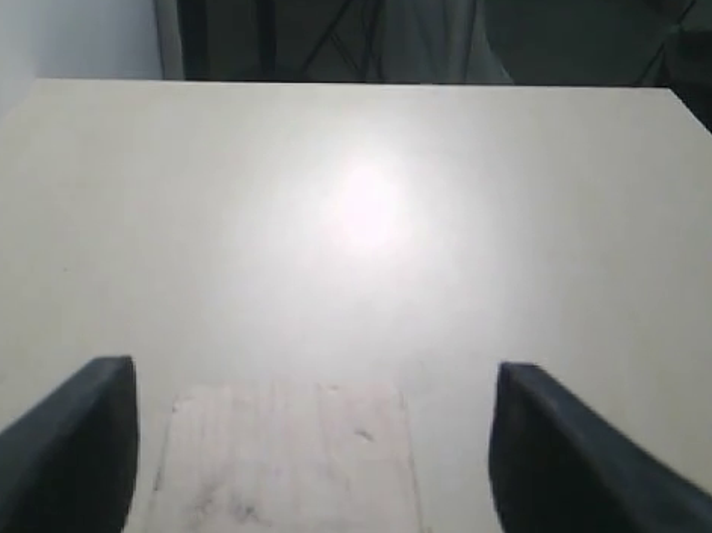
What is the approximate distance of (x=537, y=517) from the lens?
104mm

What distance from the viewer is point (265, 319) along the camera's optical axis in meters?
0.486

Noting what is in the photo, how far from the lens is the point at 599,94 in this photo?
81.9cm

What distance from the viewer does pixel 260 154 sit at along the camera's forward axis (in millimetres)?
673

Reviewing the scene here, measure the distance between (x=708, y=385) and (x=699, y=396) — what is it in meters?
0.012

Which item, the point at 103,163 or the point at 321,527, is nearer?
the point at 321,527

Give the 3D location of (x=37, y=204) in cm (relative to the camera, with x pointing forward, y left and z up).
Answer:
(58.5, 25.6, 5.0)

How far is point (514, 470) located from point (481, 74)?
2270mm

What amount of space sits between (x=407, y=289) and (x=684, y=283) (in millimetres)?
194

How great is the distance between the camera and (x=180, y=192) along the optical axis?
2.006ft

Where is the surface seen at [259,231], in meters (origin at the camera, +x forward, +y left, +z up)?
(0.569, 0.075, 0.027)

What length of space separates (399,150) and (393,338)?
0.265 metres

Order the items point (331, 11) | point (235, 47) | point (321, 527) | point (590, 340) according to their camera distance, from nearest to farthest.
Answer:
point (321, 527) → point (590, 340) → point (235, 47) → point (331, 11)

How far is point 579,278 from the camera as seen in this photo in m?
0.540

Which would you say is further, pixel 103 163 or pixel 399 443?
pixel 103 163

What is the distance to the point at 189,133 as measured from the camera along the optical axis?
70.1 centimetres

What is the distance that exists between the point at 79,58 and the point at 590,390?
29.92 inches

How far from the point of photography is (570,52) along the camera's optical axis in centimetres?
267.1

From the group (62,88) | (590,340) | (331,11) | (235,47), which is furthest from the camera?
(331,11)

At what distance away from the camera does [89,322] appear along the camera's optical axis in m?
0.474

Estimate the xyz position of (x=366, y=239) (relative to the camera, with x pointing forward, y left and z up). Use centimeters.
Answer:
(56.9, -0.8, 2.1)

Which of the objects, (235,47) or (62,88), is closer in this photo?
(62,88)

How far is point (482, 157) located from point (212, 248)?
276 millimetres
